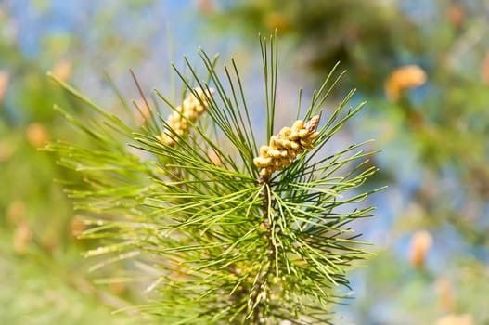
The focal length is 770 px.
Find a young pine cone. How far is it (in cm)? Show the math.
Location: (287, 146)
Endpoints: (260, 168), (318, 120)
Apparent size = sqrt((318 - 260)^2 + (168 - 120)^2) = 75 px
Real size: about 3.7 cm
Depth = focal length * real size / apparent size = 770 * 3.7 / 75 = 38.0 cm
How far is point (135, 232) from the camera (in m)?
0.47
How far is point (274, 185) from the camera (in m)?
0.41
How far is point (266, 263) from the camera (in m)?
0.42
